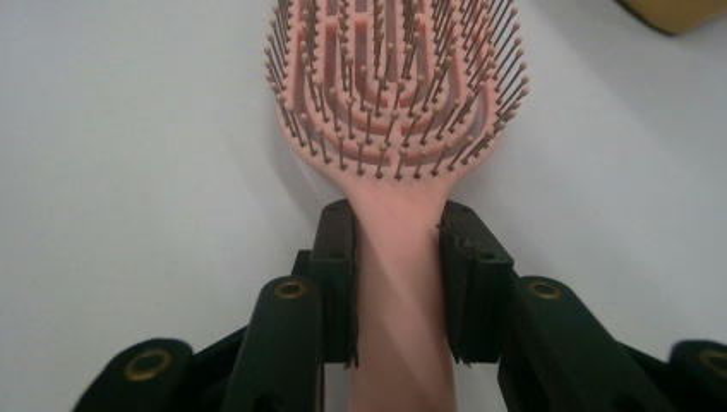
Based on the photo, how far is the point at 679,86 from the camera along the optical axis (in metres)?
0.139

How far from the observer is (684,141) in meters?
0.132

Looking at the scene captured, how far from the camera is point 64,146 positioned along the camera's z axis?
0.119 m

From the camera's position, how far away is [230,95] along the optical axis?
0.419 feet

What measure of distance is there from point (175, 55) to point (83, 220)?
0.063 metres

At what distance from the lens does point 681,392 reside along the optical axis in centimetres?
5.4

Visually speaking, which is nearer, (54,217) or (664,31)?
(54,217)

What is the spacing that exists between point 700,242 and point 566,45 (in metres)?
0.083

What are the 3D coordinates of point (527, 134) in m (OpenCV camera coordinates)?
(0.057, -0.025, 0.129)

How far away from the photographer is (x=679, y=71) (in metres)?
0.141

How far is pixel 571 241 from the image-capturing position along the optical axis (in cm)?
11.9

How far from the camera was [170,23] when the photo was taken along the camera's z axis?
13.5cm

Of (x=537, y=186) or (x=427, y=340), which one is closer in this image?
(x=427, y=340)

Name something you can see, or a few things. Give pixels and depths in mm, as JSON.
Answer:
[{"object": "handle", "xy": [398, 258], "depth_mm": 79}]

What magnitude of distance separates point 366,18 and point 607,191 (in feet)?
0.317

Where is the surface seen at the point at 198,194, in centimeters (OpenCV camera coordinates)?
(-5.2, -0.3, 11.7)

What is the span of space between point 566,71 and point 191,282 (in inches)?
5.86

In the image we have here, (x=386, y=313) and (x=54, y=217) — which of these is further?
(x=54, y=217)
